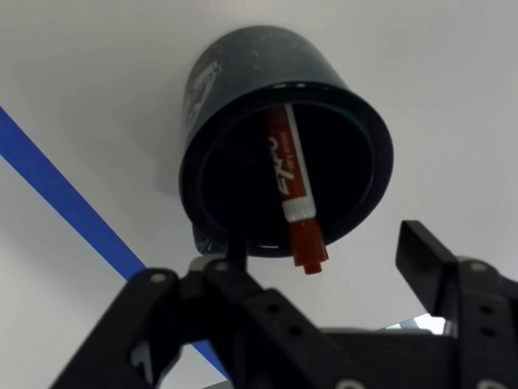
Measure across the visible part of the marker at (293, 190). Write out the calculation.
Actual size ≈ 1.5 cm
Opposite edges: (281, 194), (309, 187)
Size in pixels = √((309 - 281)² + (194 - 187)²) = 29 px
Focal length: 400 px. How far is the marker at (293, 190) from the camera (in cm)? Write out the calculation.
Depth = focal length × actual size / size in pixels = 400 × 1.5 / 29 = 20.7 cm
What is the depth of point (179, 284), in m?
0.119
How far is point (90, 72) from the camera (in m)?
0.228
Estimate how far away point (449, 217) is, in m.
0.353
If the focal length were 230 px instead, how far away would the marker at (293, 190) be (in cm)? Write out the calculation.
Depth = focal length × actual size / size in pixels = 230 × 1.5 / 29 = 11.9 cm
